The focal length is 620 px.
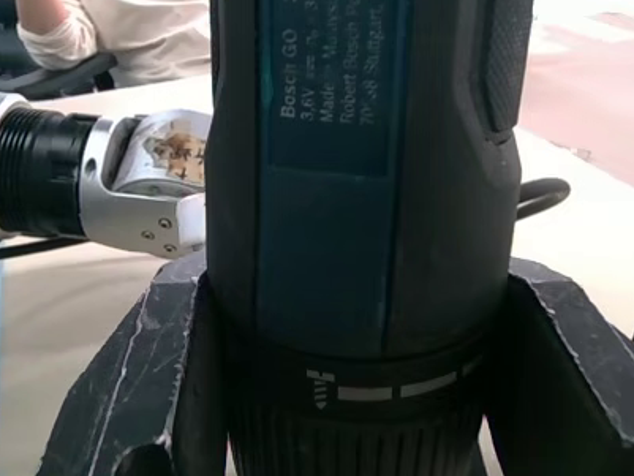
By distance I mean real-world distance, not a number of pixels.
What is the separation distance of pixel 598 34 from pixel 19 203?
0.739m

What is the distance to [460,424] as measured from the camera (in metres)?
0.081

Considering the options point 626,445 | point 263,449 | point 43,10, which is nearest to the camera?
point 626,445

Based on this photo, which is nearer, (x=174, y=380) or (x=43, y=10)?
(x=174, y=380)

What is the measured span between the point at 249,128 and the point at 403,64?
1.7cm

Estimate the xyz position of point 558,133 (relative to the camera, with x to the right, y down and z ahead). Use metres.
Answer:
(0.188, -0.081, 0.481)

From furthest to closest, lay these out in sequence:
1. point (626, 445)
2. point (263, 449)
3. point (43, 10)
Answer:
point (43, 10) > point (263, 449) > point (626, 445)

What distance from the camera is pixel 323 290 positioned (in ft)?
0.224

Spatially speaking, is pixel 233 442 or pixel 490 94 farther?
pixel 233 442

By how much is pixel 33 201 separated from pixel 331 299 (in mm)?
222

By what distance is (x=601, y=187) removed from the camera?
400 millimetres

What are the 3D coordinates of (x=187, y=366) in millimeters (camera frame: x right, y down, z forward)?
(-14, 13, 66)

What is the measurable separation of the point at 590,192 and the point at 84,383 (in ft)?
1.266

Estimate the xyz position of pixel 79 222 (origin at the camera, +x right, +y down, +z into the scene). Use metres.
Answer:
(-0.100, -0.007, 0.259)

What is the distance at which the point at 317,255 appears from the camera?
67 mm

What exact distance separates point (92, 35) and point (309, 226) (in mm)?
1147

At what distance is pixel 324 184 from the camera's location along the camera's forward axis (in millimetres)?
64

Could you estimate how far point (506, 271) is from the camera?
0.247 ft

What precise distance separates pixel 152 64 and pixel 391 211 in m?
1.134

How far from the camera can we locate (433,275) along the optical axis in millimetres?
67

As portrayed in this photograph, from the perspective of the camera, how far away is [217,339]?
0.262ft

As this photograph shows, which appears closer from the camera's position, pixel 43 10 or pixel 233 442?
pixel 233 442

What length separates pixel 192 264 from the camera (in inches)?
3.31
